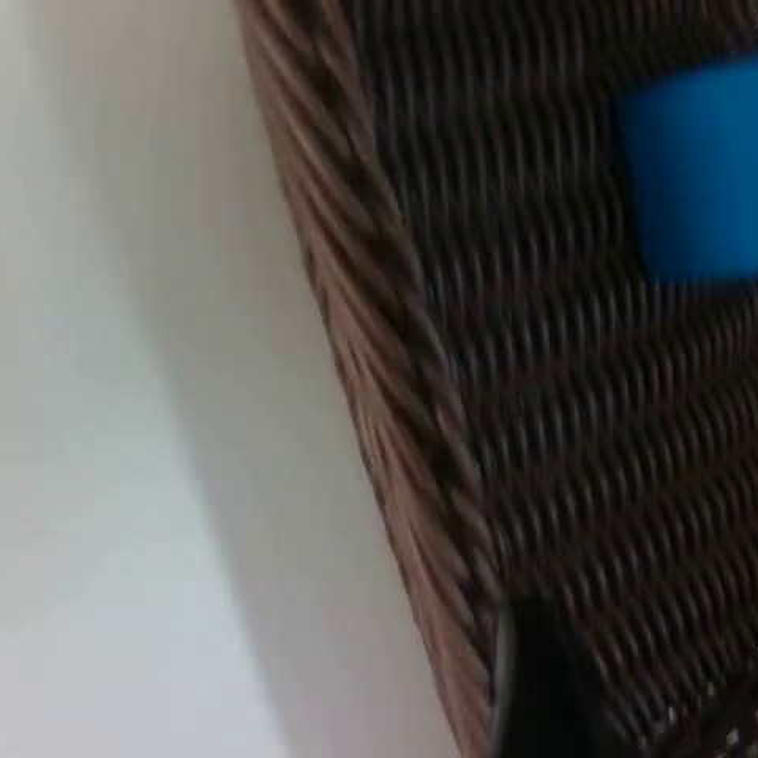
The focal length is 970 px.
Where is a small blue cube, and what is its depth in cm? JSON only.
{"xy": [724, 141], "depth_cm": 22.5}
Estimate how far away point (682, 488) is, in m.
0.276
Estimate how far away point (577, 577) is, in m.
0.259
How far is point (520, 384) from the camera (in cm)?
24.8
